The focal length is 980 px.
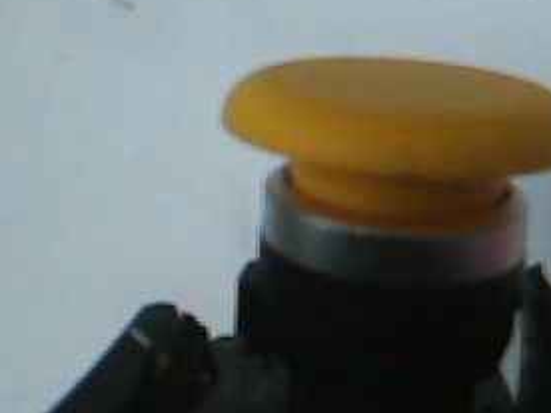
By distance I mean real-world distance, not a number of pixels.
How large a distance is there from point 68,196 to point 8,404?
6.0cm

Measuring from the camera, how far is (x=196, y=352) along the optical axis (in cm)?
10.3

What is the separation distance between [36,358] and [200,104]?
0.279 feet

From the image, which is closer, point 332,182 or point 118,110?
point 332,182

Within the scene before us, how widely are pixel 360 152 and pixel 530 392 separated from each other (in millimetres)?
27

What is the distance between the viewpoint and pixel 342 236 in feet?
0.32

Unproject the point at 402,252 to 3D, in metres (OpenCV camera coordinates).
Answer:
(0.013, 0.005, 0.097)

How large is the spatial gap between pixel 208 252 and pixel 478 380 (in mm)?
177

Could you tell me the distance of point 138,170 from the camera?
276mm

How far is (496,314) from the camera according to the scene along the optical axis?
0.337ft

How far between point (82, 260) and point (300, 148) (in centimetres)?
19.1

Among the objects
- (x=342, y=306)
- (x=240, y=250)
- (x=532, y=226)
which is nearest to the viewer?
(x=342, y=306)

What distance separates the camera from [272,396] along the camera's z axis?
0.348 feet

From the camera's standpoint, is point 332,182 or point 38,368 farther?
point 38,368

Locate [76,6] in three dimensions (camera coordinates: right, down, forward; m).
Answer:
(-0.056, -0.057, 0.279)

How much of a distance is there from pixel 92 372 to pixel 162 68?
18.5cm

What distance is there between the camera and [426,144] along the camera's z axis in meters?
0.10

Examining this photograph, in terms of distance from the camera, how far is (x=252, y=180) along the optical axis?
266 millimetres

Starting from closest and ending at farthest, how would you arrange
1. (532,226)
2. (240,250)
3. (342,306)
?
(342,306) < (532,226) < (240,250)

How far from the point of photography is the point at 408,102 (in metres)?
0.10

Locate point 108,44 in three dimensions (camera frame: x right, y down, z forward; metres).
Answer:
(-0.047, -0.045, 0.277)

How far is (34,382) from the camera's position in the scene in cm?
28.7

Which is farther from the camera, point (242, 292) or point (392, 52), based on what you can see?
point (392, 52)
